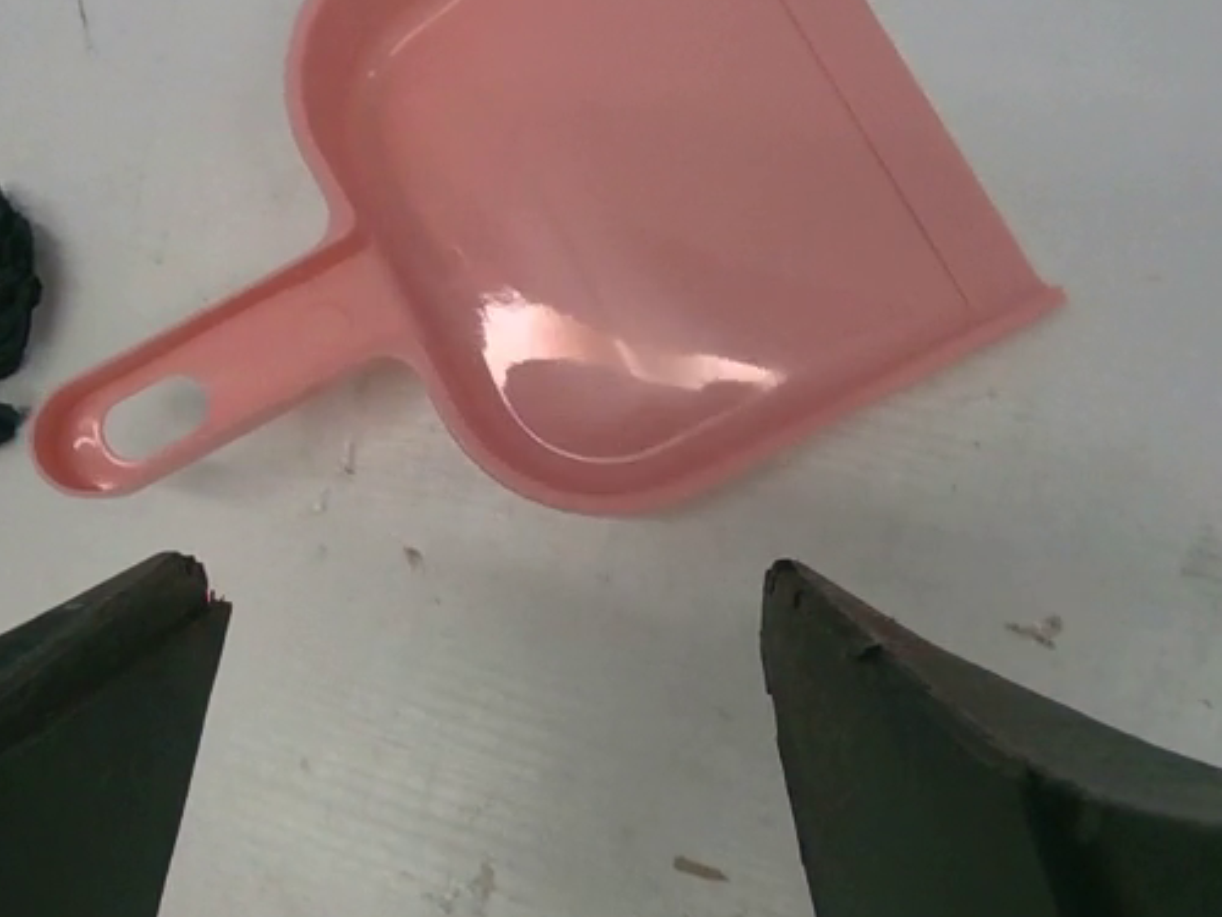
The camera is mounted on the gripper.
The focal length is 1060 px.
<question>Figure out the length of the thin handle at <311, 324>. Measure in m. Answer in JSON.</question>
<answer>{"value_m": 0.083}</answer>
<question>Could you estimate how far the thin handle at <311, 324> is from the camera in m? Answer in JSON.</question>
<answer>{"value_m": 0.227}</answer>
